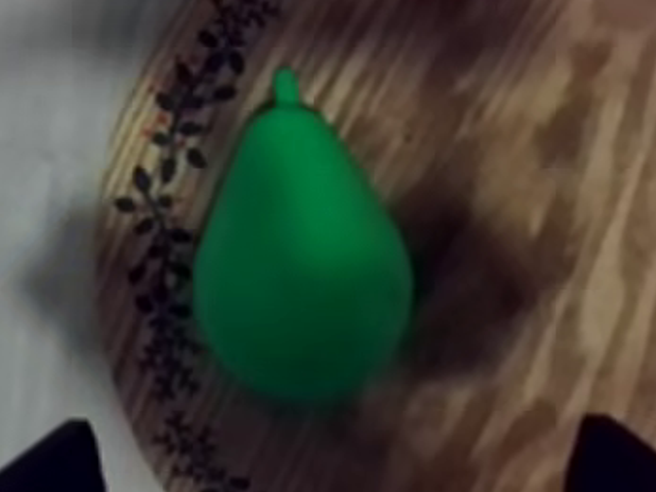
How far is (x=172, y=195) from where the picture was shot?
232 mm

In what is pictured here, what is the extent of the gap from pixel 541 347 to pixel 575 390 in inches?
0.77

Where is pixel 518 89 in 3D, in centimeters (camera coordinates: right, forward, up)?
(5.9, 22.3, 4.9)

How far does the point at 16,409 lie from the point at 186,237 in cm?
10.0

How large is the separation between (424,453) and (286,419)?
0.156 ft

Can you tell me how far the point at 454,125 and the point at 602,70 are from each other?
0.051 metres

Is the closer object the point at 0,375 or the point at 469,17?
the point at 469,17

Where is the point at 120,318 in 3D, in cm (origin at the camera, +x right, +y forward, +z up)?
(-7.0, 23.9, -2.4)

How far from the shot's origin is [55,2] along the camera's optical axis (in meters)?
0.236

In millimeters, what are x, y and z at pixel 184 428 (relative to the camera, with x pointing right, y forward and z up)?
(-49, 241, -61)

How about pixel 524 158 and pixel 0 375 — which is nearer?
pixel 524 158

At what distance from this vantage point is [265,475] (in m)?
0.242

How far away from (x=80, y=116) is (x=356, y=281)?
0.118 m

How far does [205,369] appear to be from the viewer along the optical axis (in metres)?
0.238

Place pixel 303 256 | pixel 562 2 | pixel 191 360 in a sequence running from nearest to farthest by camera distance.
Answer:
pixel 303 256
pixel 562 2
pixel 191 360

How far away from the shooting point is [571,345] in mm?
230

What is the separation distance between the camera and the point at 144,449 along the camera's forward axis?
24.3 centimetres

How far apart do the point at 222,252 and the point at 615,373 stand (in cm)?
13.4

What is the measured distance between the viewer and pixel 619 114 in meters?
0.220

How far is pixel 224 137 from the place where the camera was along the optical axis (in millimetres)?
229

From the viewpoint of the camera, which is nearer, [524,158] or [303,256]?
[303,256]

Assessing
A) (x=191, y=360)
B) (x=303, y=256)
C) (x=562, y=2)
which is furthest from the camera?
(x=191, y=360)

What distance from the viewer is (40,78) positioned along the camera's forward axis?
24.0 cm
